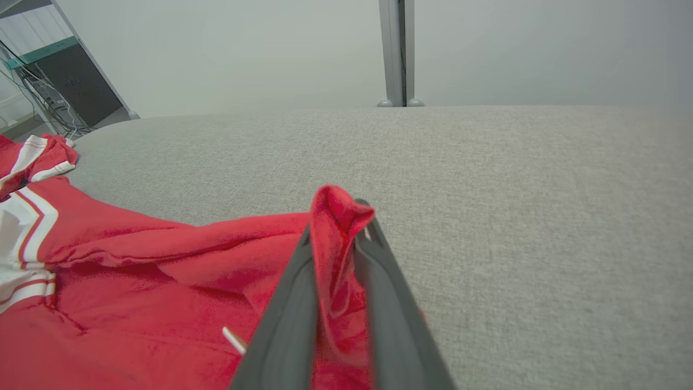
distance the spot at <484, 312> to the spot at <457, 254> (centimetres) ... 3.5
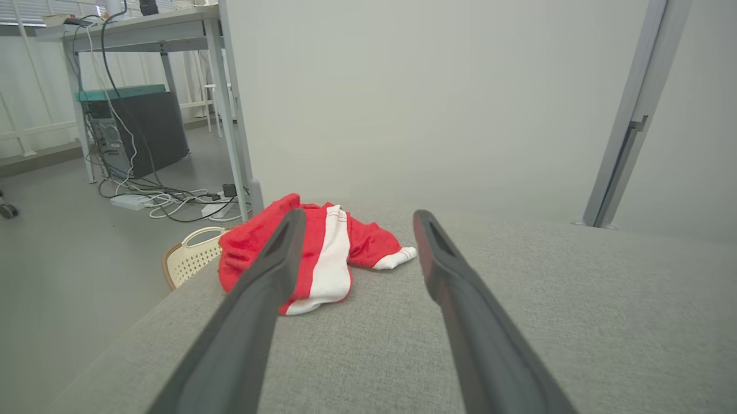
distance the spot at <152, 144> to the spot at <108, 222> (centimetres) ... 65.7
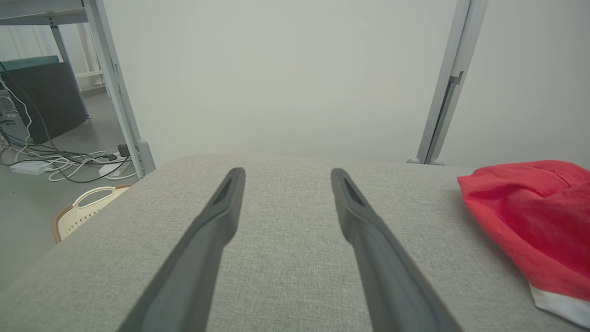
distance the spot at <233, 22> to the spot at <86, 145> (centimetres) ... 140.0
